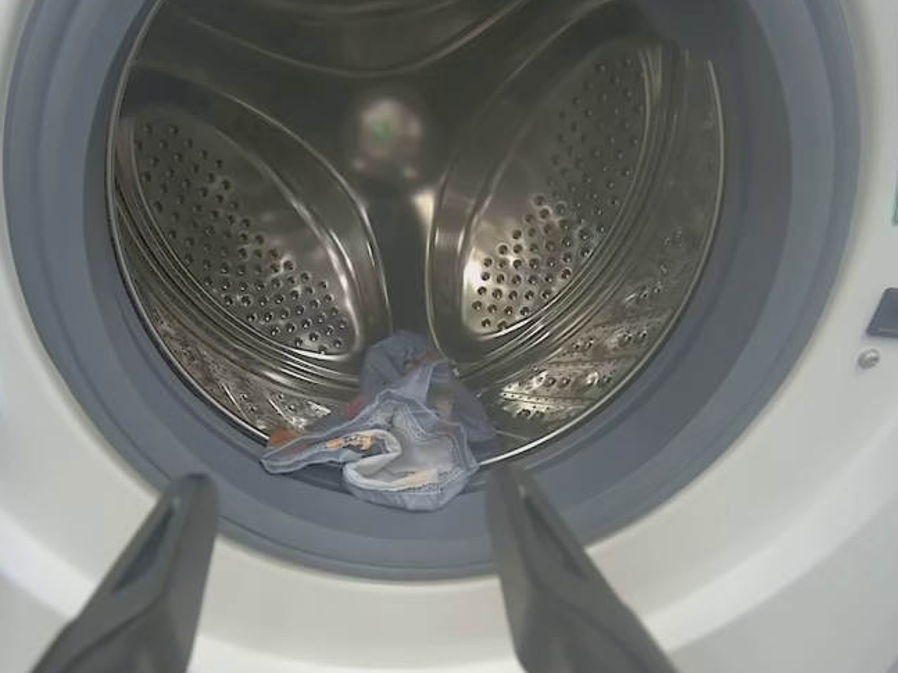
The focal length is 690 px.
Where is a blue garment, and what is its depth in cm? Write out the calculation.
Pixel: (399, 439)
Edges: (349, 406), (445, 502)
Apparent size = √((445 - 349)² + (502 - 406)²) = 136 px
Real size ≈ 7.4 cm
Distance = focal length · real size / apparent size = 690 · 7.4 / 136 = 37.5 cm
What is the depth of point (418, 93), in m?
0.52
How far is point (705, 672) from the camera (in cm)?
36.5
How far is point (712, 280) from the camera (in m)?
0.31
